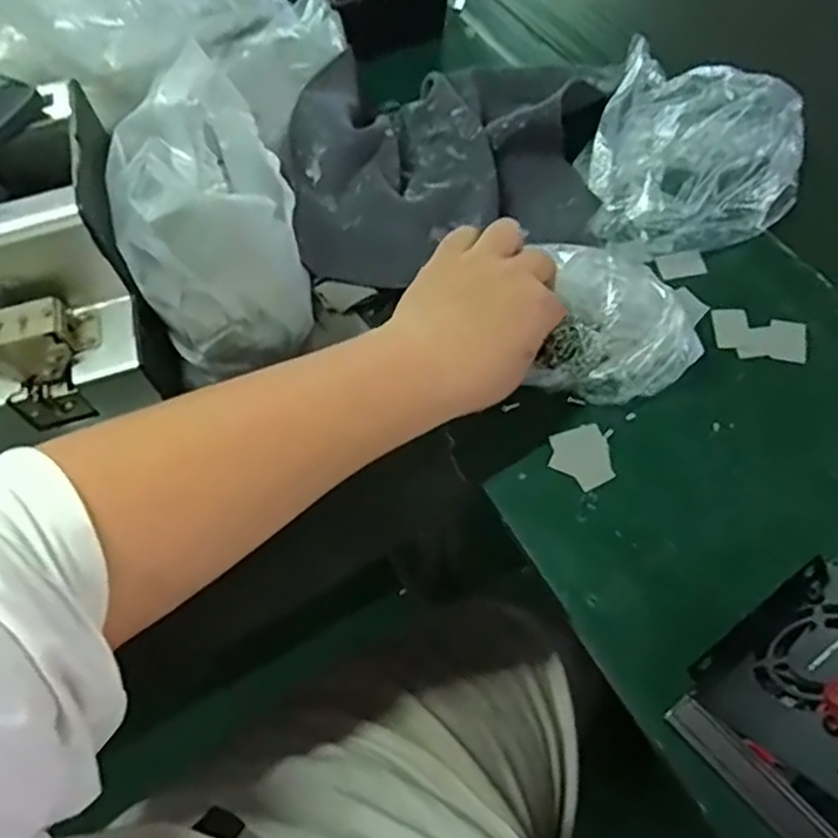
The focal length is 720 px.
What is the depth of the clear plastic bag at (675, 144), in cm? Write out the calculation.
Opposite edges: (575, 161), (803, 161)
Real size ≈ 16.7 cm
Apparent size = 803 - 575 = 228 px
Distance from the camera = focal length × real size / apparent size = 720 × 16.7 / 228 = 52.7 cm
